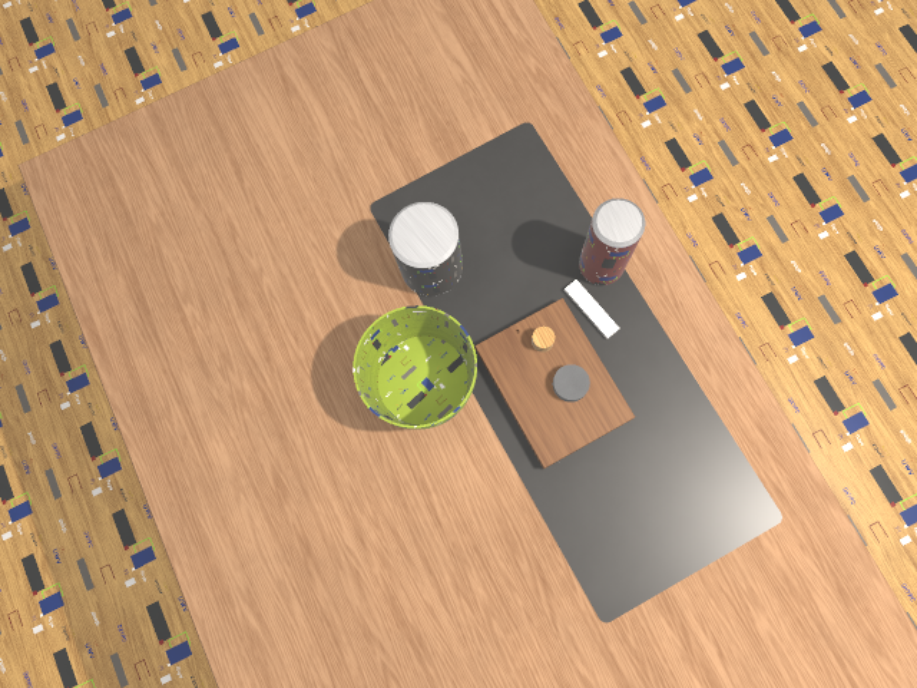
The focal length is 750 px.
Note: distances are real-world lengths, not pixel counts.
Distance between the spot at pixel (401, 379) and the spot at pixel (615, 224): 295 mm
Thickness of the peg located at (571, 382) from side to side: 40 mm
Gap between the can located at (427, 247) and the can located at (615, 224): 136 mm
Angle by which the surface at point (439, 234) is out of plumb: 90°
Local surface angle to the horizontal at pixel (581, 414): 0°
